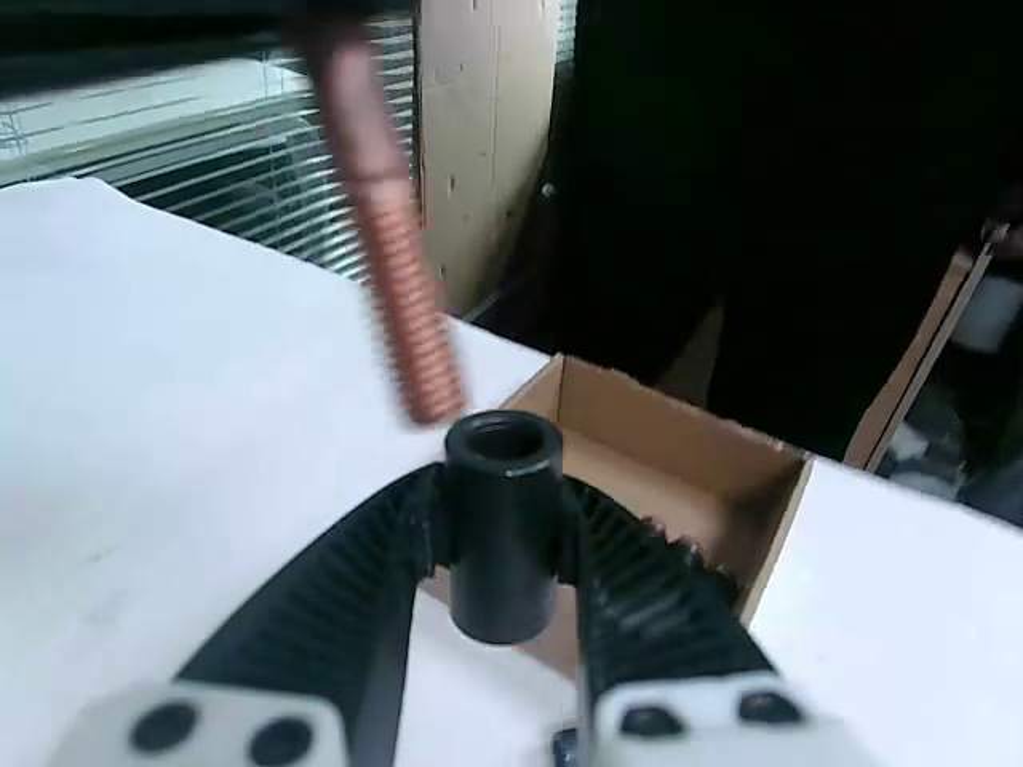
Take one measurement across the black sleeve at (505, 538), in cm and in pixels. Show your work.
Real size ≈ 4.4 cm
Opposite edges: (505, 411), (505, 644)
Size in pixels = 644 - 411 = 233 px
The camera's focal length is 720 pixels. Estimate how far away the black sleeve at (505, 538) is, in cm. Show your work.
Depth = focal length * real size / size in pixels = 720 * 4.4 / 233 = 13.6 cm
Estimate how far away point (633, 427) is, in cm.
42.5
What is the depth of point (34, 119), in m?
0.672
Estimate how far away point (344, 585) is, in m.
0.100
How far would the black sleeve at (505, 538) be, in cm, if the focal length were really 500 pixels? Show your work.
Depth = focal length * real size / size in pixels = 500 * 4.4 / 233 = 9.4 cm
